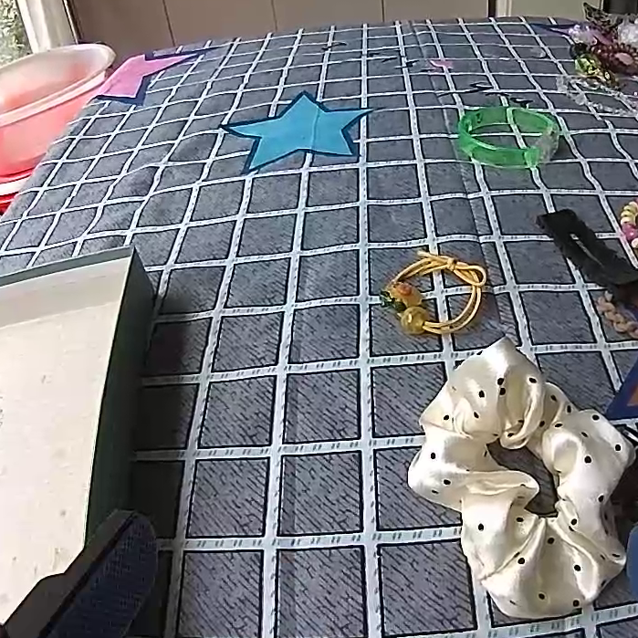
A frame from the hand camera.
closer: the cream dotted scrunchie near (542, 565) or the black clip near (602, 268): the cream dotted scrunchie
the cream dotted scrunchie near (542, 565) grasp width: 0.067 m
